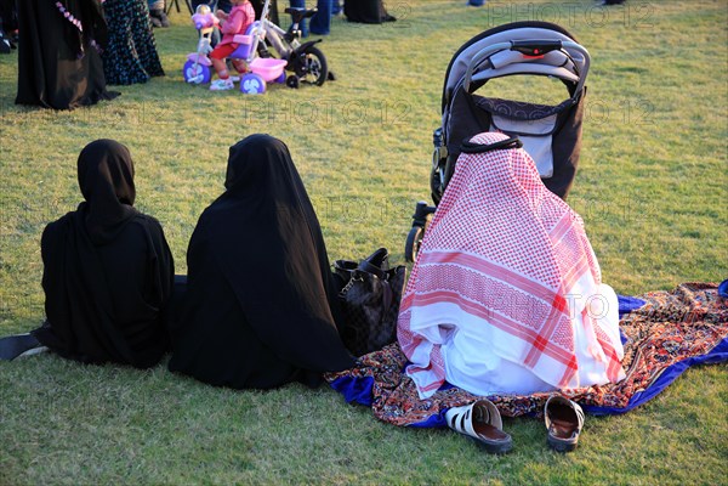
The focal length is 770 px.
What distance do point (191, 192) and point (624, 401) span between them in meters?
3.83

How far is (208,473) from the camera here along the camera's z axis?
3277 millimetres

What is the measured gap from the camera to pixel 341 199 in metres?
6.21

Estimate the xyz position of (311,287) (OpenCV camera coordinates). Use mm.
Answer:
(-258, 216, 3781)

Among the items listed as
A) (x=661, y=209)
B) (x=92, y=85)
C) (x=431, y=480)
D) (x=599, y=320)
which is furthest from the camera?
(x=92, y=85)

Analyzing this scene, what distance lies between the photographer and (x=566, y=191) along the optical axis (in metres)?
4.57

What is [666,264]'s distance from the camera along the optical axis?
531 cm

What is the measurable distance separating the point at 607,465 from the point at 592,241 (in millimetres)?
2568

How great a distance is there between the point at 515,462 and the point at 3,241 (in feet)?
12.5

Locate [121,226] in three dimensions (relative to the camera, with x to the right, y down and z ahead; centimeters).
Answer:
(-119, -8, 381)

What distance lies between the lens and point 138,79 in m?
8.77

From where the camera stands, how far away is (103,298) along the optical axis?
3809mm

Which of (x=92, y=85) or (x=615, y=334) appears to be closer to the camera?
(x=615, y=334)

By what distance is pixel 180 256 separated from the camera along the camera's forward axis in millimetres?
5270

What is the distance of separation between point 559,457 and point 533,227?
1047mm

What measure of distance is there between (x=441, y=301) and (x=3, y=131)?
525 centimetres

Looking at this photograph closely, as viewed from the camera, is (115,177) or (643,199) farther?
(643,199)

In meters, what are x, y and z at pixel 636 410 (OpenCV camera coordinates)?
(1.31, 0.80, 3.72)

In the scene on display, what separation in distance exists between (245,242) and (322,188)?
2748 mm

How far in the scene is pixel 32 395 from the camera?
3729 mm

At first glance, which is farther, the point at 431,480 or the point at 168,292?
the point at 168,292

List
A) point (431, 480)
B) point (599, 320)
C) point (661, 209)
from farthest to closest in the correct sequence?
point (661, 209) > point (599, 320) > point (431, 480)

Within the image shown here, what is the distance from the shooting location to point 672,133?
26.0 ft
